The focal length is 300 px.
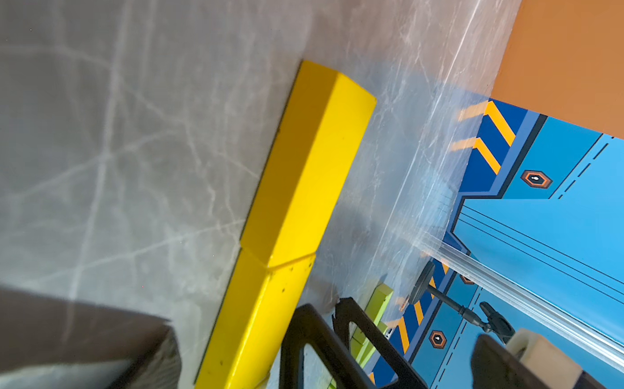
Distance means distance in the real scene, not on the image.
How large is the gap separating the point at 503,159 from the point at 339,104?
0.532 meters

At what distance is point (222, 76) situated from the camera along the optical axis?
0.231 ft

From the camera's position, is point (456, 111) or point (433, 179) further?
point (433, 179)

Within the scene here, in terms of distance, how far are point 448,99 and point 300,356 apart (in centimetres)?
20.6

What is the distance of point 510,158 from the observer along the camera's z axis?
0.492 metres

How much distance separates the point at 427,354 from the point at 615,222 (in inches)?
21.31

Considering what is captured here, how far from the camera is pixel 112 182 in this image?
6.2 cm

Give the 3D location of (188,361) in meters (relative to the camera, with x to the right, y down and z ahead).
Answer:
(-0.043, 0.055, 0.111)

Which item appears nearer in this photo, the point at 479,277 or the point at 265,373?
the point at 265,373

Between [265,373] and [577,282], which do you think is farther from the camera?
[577,282]

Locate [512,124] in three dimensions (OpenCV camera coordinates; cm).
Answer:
(30.8, -10.1, 43.9)

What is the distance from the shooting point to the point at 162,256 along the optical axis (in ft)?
0.265

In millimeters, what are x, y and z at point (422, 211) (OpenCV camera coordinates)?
(137, 19, 366)

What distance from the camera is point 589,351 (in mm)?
723

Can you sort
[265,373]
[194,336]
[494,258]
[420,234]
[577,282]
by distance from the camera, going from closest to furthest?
[194,336] < [265,373] < [420,234] < [577,282] < [494,258]

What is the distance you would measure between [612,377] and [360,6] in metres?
1.044

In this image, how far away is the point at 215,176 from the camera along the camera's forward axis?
0.082m

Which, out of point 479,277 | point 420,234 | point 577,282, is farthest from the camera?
point 479,277

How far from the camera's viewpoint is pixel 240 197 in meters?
0.094

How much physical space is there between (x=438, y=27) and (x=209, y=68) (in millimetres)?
140

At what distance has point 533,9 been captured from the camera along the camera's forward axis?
12.22 inches

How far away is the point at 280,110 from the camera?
3.55 inches

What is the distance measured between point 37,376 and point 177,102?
0.205 feet
